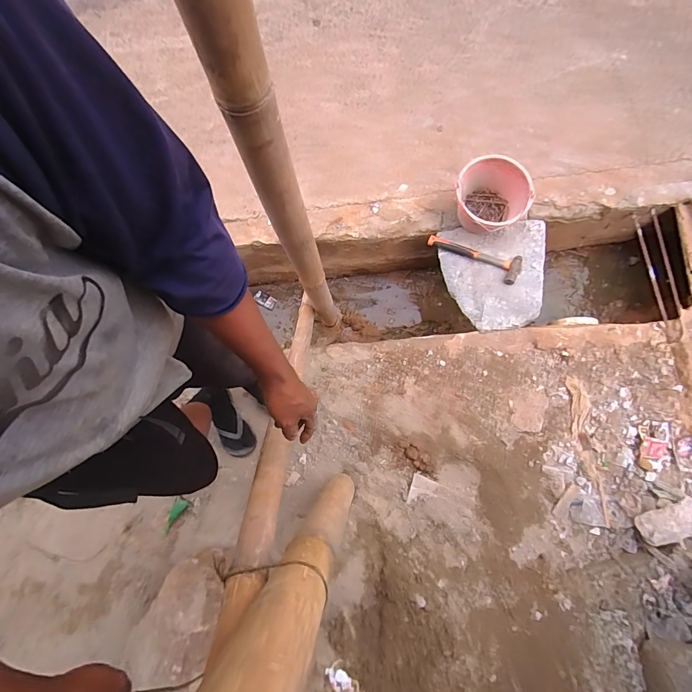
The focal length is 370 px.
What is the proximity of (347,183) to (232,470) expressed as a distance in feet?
3.72

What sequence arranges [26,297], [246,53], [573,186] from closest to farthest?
[26,297] < [246,53] < [573,186]

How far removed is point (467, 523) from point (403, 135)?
4.670 ft

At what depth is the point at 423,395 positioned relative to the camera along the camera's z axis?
4.101 ft

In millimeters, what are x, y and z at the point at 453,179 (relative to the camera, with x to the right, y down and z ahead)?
(415, -642, 1433)

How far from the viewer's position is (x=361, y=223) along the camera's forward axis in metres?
1.42

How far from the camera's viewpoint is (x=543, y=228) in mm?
1353

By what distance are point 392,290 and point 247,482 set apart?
103.8cm

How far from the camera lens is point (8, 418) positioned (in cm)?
24.4

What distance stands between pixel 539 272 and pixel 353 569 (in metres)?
1.13

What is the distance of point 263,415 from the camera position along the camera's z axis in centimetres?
124.8

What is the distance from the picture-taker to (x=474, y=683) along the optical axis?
96.9 centimetres

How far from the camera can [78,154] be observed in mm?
189

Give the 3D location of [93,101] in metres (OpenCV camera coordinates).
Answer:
(-0.133, -0.128, 0.196)

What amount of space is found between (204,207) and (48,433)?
0.22 m

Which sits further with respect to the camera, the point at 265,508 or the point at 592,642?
the point at 592,642

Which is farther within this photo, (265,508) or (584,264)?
(584,264)

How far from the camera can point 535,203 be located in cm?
141.6

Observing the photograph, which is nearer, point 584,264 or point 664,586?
point 664,586

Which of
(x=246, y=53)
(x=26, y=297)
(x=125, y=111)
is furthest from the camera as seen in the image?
(x=246, y=53)

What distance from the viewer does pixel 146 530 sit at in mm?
1062

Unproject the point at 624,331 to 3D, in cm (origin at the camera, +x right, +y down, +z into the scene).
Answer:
(98.3, -5.1, 131.7)

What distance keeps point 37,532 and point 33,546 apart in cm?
4.0
